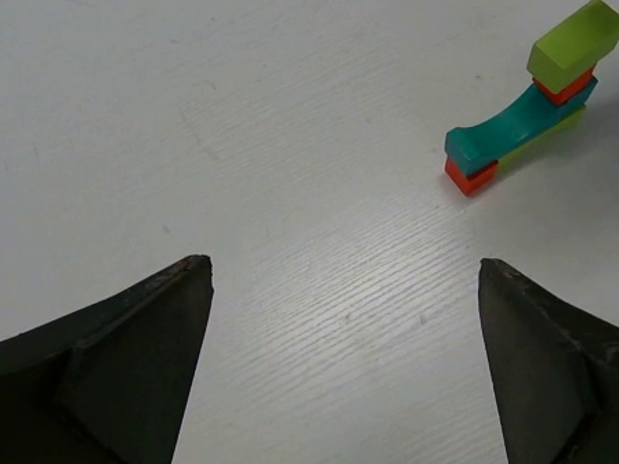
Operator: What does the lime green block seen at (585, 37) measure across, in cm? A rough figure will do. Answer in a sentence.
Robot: For the lime green block seen at (585, 37), the width is 3 centimetres.
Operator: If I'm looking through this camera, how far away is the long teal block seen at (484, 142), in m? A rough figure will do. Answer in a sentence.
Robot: The range from the camera to the long teal block seen at (484, 142) is 0.34 metres.
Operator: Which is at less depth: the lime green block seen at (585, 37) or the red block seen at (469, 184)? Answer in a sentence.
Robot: In the comparison between the lime green block seen at (585, 37) and the red block seen at (469, 184), the closer to the camera is the lime green block.
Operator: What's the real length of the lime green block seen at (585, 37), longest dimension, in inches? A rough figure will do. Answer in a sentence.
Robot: From one end to the other, the lime green block seen at (585, 37) is roughly 2 inches.
